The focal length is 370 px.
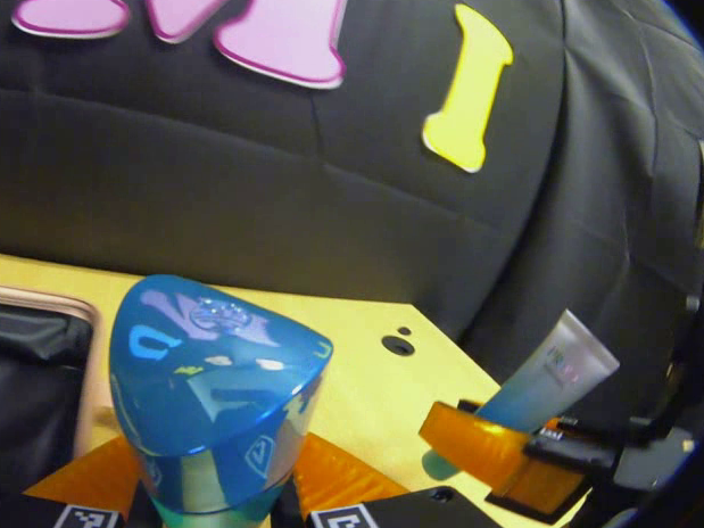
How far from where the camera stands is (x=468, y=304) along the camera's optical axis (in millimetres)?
778

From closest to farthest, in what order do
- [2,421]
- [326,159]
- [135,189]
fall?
[2,421] < [135,189] < [326,159]

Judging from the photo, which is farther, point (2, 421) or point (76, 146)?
point (76, 146)

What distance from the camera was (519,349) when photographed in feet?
2.450

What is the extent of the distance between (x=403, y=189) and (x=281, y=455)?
485 mm

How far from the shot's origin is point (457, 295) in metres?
0.742

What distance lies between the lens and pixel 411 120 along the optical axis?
45.5 centimetres

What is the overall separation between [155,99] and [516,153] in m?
0.586

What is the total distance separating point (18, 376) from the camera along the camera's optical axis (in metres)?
0.195

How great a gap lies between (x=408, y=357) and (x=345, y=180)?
11.70 inches

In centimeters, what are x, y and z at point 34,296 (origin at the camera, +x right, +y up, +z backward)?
(-25.3, -3.4, -21.8)

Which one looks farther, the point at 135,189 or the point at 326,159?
the point at 326,159

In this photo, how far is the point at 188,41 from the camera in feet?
0.898

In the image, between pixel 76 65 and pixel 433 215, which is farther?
pixel 433 215

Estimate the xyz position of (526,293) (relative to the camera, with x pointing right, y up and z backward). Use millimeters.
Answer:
(395, -71, -748)

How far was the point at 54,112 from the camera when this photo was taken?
24.8cm

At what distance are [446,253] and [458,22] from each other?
0.430 m

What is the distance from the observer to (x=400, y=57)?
39.5 centimetres

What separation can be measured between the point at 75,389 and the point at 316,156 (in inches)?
15.01

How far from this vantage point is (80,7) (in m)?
0.190

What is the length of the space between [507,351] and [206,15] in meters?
0.857

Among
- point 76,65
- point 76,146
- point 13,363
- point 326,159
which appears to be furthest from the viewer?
point 326,159

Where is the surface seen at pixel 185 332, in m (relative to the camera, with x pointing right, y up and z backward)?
(-0.031, -0.016, -0.065)
